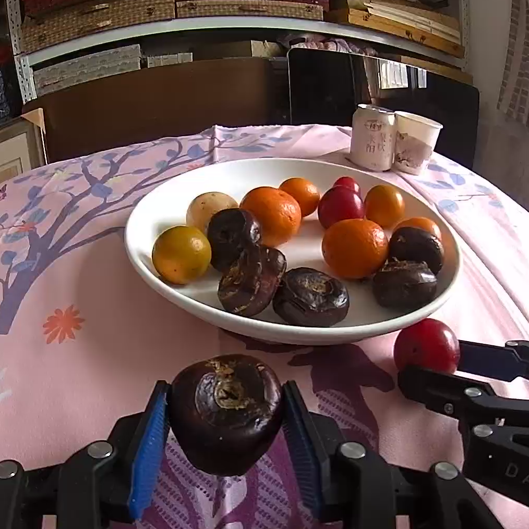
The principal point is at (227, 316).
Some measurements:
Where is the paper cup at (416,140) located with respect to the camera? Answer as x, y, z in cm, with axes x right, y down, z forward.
(26.2, -23.4, 33.7)
